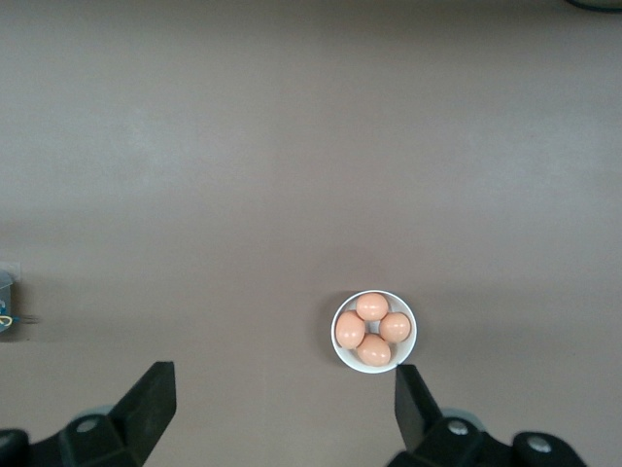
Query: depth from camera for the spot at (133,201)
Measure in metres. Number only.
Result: 0.552
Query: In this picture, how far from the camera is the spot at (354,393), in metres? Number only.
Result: 0.579
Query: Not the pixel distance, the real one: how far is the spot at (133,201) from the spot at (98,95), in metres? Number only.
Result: 0.159
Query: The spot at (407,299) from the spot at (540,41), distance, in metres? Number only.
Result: 0.418
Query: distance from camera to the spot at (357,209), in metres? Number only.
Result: 0.554
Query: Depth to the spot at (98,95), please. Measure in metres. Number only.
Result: 0.538
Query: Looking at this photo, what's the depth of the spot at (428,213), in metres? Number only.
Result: 0.555
